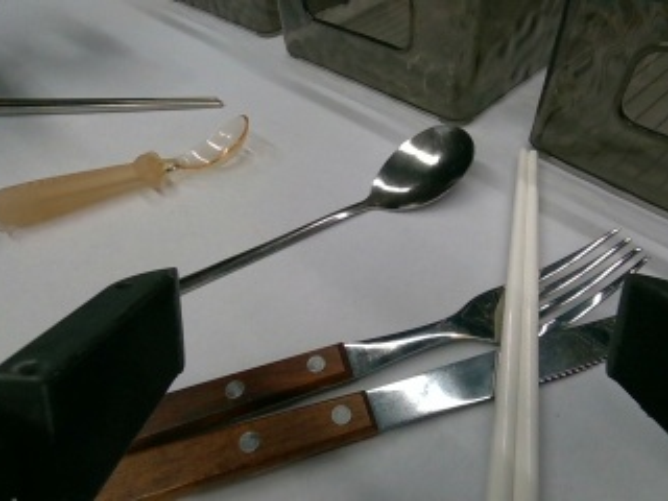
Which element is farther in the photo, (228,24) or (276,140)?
(228,24)

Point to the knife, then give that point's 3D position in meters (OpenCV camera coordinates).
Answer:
[397, 403], at (0.020, 0.047, 0.139)

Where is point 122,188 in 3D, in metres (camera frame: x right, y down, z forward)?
(-0.104, -0.030, 0.227)

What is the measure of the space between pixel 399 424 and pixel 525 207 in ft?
0.351

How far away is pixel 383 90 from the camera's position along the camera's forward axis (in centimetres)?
25.9

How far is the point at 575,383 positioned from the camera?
0.455 ft

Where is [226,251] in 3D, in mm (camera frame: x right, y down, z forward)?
(-46, 0, 195)

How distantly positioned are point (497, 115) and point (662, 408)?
194 mm

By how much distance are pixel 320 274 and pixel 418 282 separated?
0.038 metres

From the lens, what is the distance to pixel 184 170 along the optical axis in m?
0.237

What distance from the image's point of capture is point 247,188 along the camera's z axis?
0.724 ft

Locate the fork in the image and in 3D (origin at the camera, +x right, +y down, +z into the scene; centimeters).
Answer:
(491, 314), at (5.5, 2.2, 15.7)

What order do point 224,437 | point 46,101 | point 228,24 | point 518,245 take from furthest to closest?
point 228,24
point 46,101
point 518,245
point 224,437

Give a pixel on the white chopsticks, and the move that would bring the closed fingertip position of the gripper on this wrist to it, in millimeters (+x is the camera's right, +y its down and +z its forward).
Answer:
[516, 345], offset (46, 24, 31)

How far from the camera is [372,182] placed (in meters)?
0.203

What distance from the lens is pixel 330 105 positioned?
261 millimetres

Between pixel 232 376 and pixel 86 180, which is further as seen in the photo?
pixel 86 180

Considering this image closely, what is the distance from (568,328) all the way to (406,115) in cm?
14.3

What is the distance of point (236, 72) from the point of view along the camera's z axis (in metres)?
0.303

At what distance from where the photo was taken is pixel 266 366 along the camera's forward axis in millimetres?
147
